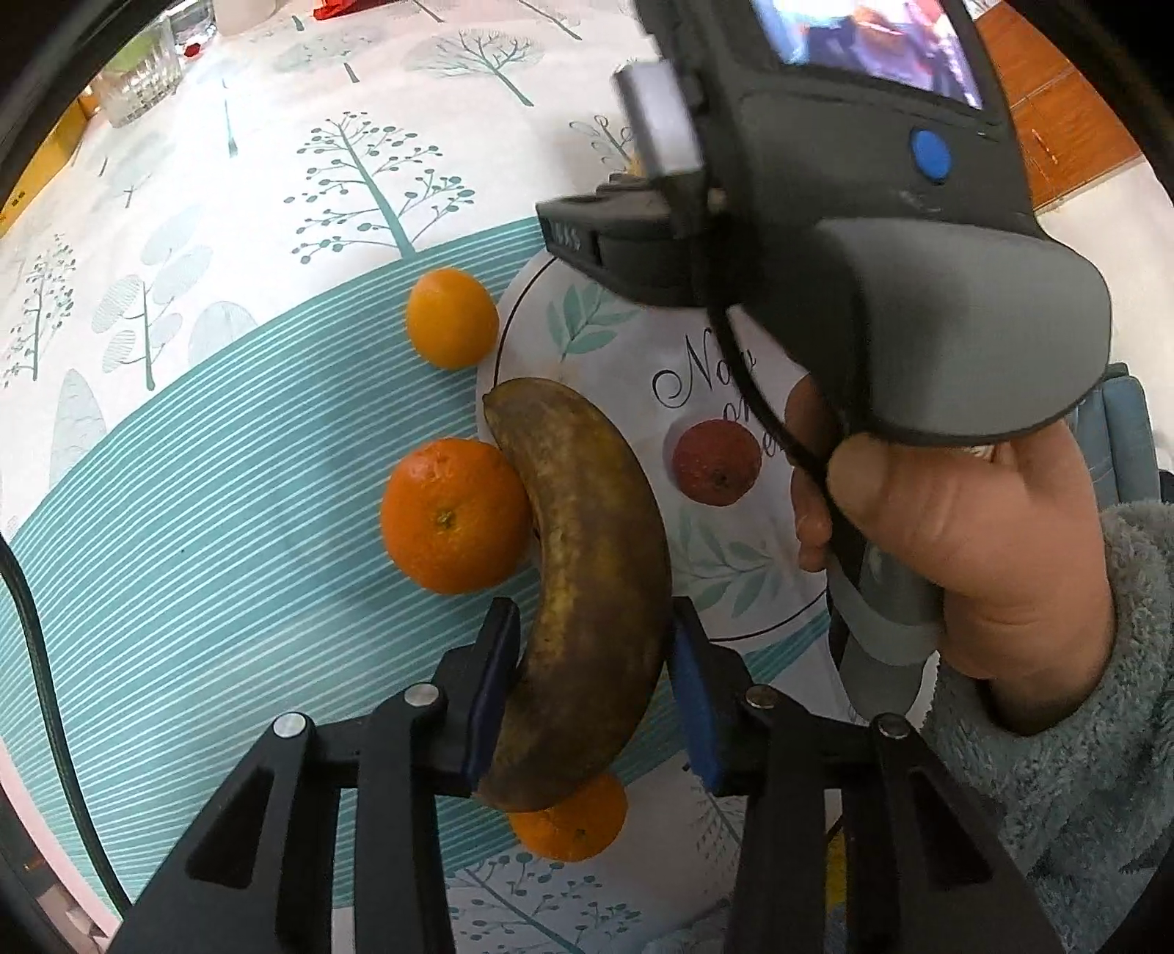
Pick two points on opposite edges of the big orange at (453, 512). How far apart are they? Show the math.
Real span ≈ 4.5 cm
Endpoints: (436, 441), (473, 591)
Apparent span = sqrt((473 - 436)^2 + (591 - 441)^2) = 154 px
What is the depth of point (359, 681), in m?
0.135
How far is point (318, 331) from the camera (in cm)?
14.4
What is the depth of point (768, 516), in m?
0.185
